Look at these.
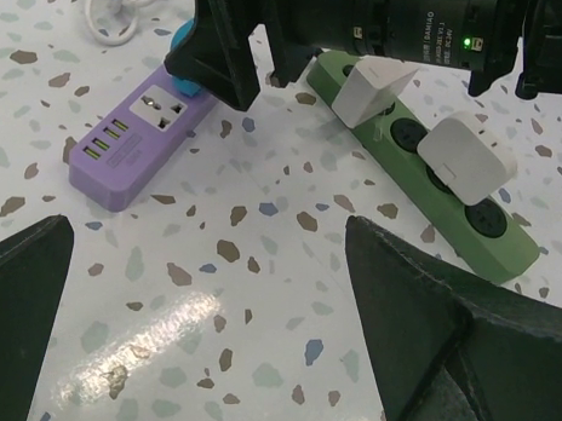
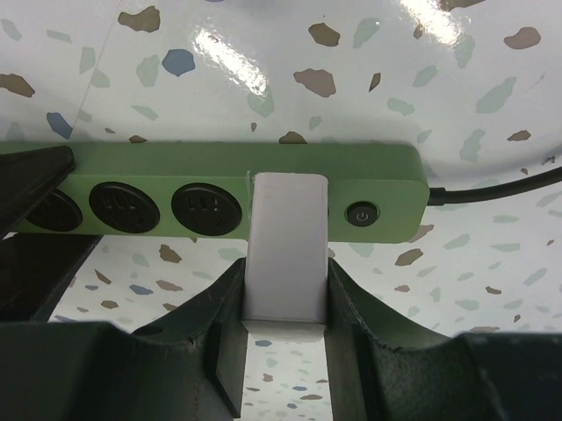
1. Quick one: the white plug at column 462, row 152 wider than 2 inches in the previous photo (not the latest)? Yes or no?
yes
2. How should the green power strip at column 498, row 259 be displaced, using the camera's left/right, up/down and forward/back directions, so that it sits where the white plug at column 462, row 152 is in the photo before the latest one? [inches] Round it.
left: 1, up: 3, back: 0
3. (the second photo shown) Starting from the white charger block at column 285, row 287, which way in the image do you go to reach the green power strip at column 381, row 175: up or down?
up
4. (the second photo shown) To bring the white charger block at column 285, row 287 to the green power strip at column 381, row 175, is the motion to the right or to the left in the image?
right
